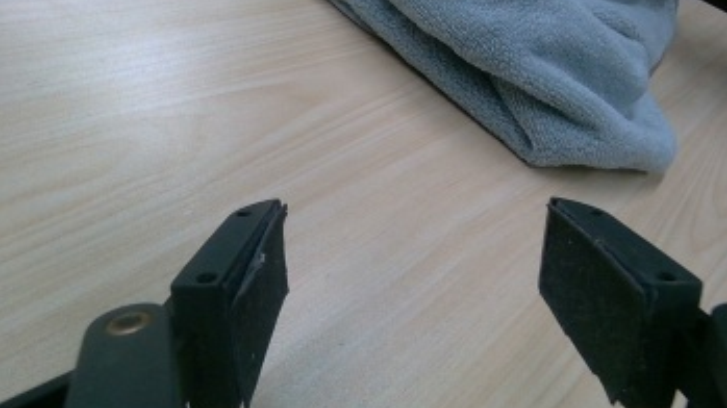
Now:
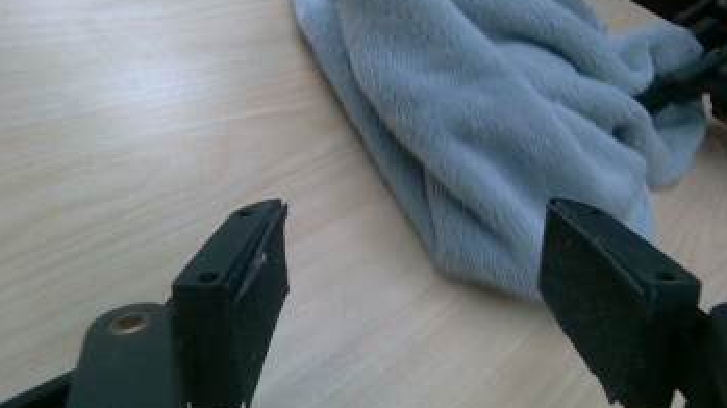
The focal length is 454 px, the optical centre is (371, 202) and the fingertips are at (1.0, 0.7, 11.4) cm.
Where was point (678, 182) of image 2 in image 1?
[678, 150]
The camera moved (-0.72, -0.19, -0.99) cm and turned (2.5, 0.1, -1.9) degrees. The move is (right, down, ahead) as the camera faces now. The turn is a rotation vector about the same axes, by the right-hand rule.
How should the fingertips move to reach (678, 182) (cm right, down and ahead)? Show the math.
In image 1: (678, 150)
Lens distortion: small
Without the rotation = (678, 150) rotated by (-2.5, -0.1, 1.9) degrees = (677, 180)
Shift in y = 180 - 182 = -2 px, too small to triangulate
Depth ≈ 29.5 cm
Right of the camera ≈ 20.2 cm
Down from the camera ≈ -1.3 cm
From the fingertips = (right, down, depth) - fingertips = (20.2, -1.3, 29.5) - (1.0, 0.7, 11.4) = (19.2, -2.0, 18.1) cm
Between the fingers? no
